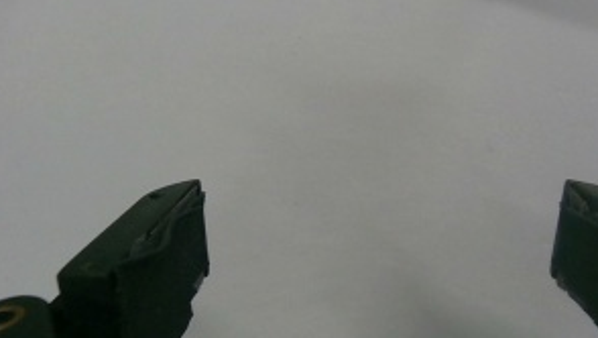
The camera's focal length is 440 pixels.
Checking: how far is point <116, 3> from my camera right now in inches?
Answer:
8.6 inches
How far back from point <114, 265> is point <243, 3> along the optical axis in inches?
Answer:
5.7 inches
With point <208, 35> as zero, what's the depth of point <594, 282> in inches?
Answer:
-4.8 inches
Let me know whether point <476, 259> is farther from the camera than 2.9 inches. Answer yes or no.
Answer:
yes
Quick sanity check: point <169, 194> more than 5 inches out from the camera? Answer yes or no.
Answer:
no
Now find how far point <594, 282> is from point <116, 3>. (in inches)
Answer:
8.7 inches
